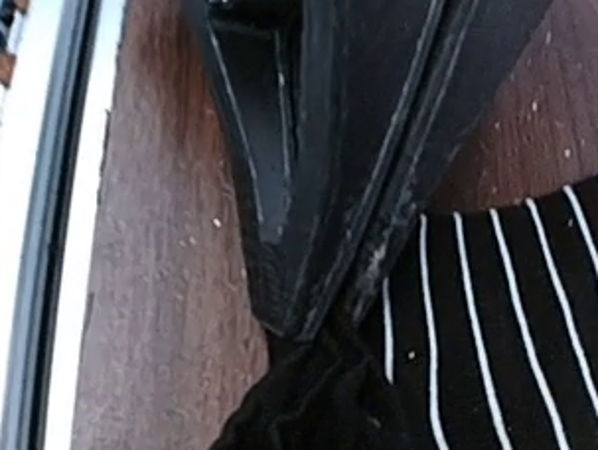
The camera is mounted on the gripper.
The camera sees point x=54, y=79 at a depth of fifteen centimetres.
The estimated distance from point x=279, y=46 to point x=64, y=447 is nine centimetres.
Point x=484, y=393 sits thirteen centimetres from the camera.
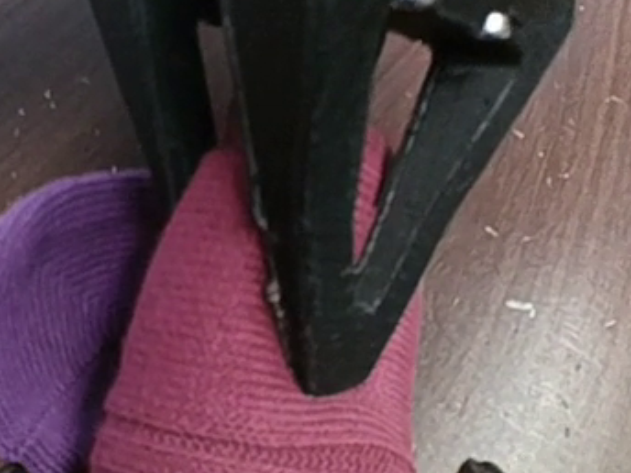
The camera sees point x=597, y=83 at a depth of nineteen centimetres.
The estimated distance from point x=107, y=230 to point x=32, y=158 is five centimetres.
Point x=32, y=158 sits fifteen centimetres from the camera.
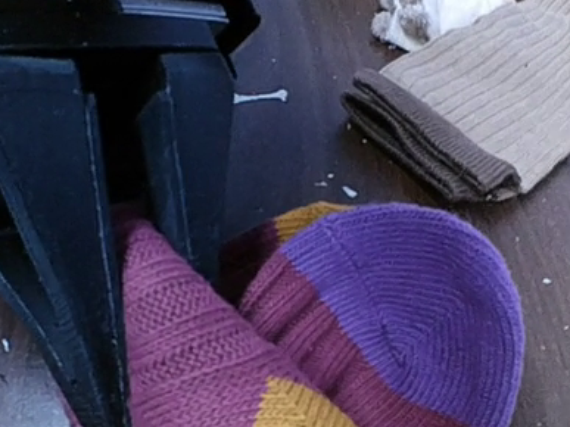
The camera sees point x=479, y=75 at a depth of twenty-one centimetres.
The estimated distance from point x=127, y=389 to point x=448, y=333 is seven centimetres.
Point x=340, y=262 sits twelve centimetres from the camera.
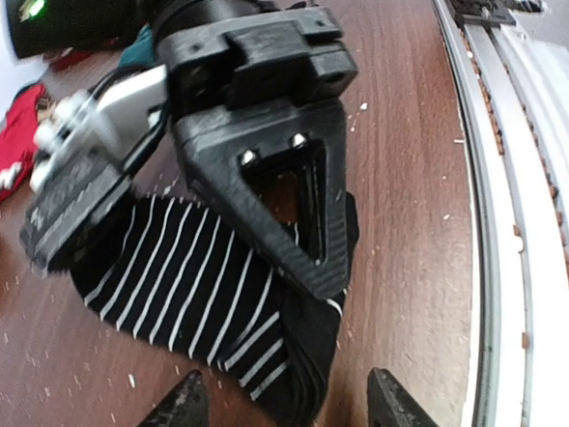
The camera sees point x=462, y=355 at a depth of eleven centimetres.
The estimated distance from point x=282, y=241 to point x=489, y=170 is thirteen centimetres.
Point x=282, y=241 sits twelve centimetres from the camera.
